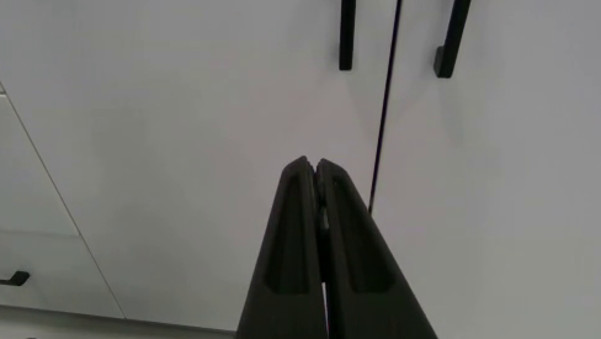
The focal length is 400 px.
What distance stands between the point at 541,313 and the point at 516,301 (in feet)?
0.154

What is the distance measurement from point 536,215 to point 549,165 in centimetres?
7.0

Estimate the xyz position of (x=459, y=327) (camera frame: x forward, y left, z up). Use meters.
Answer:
(0.602, -0.241, -0.240)

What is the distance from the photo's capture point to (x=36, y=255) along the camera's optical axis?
0.590 meters

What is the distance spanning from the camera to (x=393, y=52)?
355 millimetres

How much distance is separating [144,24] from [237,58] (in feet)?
0.281

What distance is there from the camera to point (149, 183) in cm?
47.0

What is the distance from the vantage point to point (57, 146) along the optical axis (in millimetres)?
449

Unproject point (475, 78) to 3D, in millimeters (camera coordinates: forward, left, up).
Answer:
(360, -155, 80)

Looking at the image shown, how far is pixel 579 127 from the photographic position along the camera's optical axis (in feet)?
1.250

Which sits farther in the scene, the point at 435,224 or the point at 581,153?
the point at 435,224

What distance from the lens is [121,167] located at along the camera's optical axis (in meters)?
0.459

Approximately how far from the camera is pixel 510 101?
37.1 cm

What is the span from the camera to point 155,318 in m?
0.673

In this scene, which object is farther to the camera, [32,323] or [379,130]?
[32,323]

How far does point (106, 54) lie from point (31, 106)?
123mm

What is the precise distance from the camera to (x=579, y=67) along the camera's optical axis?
1.136 ft

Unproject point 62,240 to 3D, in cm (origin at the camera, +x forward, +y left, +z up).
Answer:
(56.0, 34.6, -10.4)

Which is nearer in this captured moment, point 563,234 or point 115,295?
point 563,234

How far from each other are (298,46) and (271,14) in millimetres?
35

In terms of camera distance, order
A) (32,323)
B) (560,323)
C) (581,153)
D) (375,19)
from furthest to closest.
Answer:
(32,323) > (560,323) > (581,153) > (375,19)

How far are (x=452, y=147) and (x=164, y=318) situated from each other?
21.46 inches

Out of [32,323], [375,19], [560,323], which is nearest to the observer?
[375,19]
